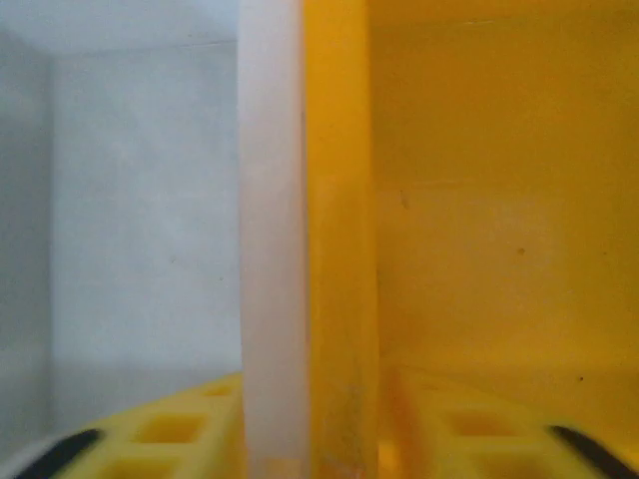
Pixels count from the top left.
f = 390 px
- Pixel (68, 171): how much farther than pixel (611, 65), in millimeters?
- 22 millimeters.
- Depth estimate for pixel (45, 38), please. In millimeters, please.
- 134 millimeters.
- How far is pixel (107, 45) from me, looking through this camera, in millimeters?
- 140 millimeters.
- the depth at pixel (75, 398), in millimeters?
- 144 millimeters.
- For this image, determine the depth of pixel (101, 255). In millimeters, please.
- 145 millimeters.
